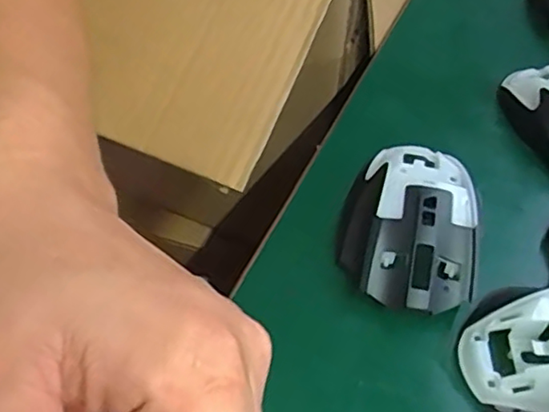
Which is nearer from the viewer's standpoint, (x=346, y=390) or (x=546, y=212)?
(x=346, y=390)

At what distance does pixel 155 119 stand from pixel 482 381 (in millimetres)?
242

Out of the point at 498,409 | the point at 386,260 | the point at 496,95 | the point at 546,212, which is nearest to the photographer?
the point at 498,409

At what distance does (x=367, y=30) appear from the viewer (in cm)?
46.1

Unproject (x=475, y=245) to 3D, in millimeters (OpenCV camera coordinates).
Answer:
(104, 20, 313)

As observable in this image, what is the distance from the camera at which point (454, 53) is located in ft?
1.519

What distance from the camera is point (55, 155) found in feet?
0.691

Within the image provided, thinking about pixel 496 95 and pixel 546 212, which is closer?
pixel 546 212

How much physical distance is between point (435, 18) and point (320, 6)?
0.501 ft

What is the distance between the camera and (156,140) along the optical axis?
38.5 cm

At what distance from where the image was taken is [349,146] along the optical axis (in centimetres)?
43.9

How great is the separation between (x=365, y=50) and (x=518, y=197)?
17.6cm

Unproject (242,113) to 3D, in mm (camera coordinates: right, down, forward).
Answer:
(-20, -58, 389)

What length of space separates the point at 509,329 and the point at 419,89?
0.202 m

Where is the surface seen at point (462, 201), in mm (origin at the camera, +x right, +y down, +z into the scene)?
(100, -2, 322)

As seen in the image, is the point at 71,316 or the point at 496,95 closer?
the point at 71,316

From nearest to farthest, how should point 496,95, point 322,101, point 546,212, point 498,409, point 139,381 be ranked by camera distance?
point 139,381 < point 498,409 < point 546,212 < point 496,95 < point 322,101

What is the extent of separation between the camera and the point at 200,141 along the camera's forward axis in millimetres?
385

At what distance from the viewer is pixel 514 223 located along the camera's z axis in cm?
36.0

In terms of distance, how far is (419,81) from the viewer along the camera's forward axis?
1.449 ft

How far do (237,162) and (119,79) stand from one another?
0.094 m

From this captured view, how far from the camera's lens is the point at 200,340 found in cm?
15.8

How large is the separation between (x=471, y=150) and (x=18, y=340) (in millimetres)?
315
